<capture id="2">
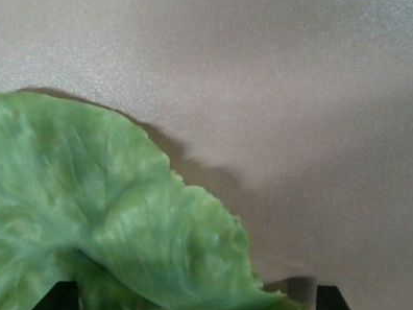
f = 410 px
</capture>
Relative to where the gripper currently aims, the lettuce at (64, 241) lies 4.7 cm to the left and 3.1 cm up.
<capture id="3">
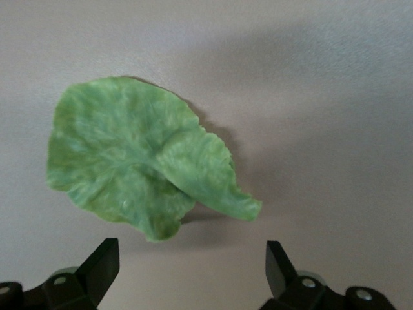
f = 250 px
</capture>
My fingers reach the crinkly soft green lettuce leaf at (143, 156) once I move 3.4 cm to the left, 6.2 cm up and 0.9 cm forward.
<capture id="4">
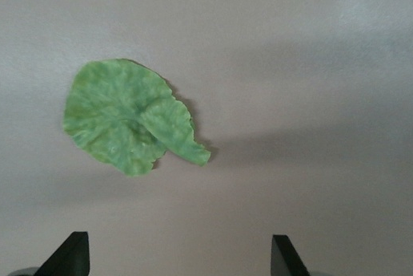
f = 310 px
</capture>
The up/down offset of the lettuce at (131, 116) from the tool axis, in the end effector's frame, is 6.5 cm up.
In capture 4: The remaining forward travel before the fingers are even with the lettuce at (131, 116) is 14.2 cm.
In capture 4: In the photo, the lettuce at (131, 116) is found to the left of the gripper.
